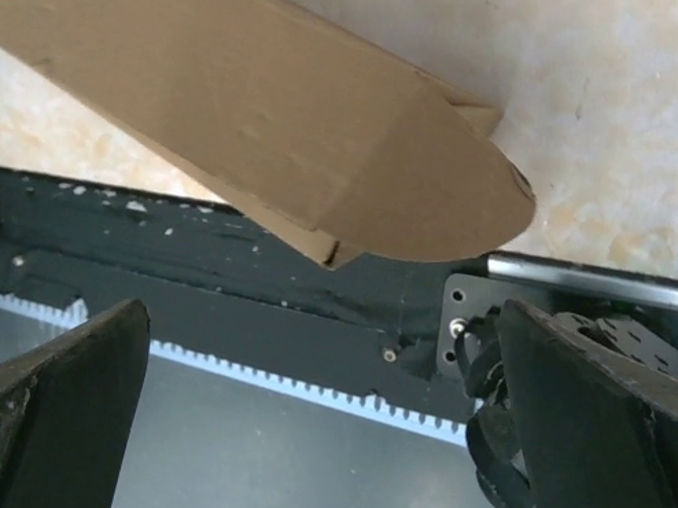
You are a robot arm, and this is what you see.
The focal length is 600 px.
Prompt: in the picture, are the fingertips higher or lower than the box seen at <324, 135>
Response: lower

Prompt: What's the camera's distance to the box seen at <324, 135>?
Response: ~17.8 cm

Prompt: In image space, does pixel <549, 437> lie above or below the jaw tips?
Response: below

